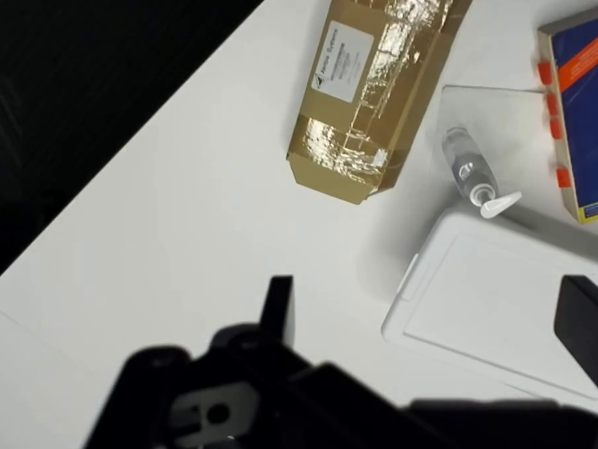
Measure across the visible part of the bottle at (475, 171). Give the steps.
True span ≈ 4.0 cm
Opposite edges: (458, 187), (486, 162)
Apparent span = √((486 - 458)² + (187 - 162)²) = 38 px
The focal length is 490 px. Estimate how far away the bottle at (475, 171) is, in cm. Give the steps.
Depth = focal length × true span / apparent span = 490 × 4.0 / 38 = 51.6 cm
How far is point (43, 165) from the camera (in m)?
1.535
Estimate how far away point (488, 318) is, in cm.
60.1
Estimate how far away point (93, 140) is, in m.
1.481
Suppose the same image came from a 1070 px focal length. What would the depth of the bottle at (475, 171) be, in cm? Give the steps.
Depth = focal length × true span / apparent span = 1070 × 4.0 / 38 = 112.6 cm
